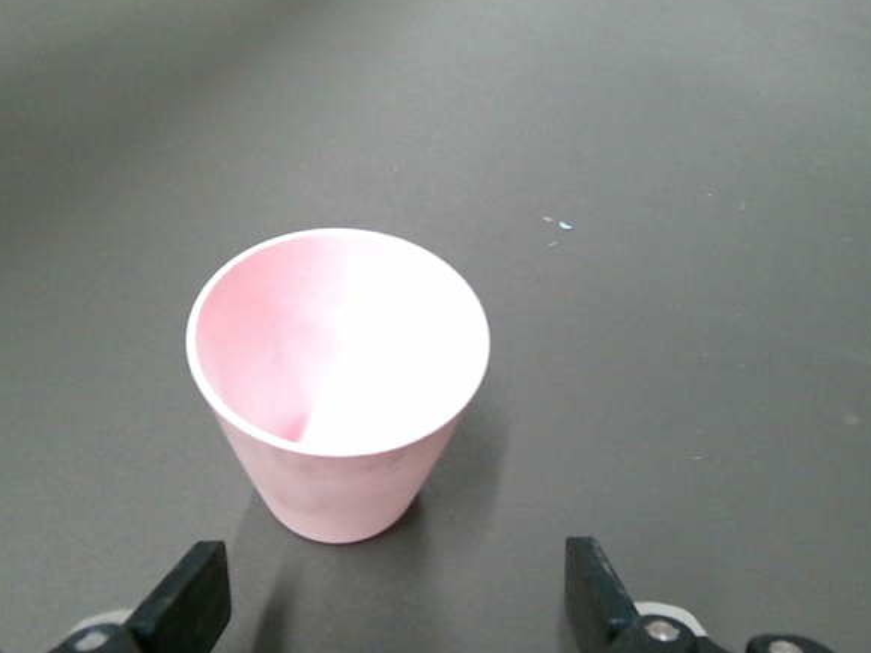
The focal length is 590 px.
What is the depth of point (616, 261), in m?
0.304
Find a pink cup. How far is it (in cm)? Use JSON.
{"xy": [339, 340], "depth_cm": 19.6}
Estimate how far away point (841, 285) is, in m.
0.320
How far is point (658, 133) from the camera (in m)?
0.396
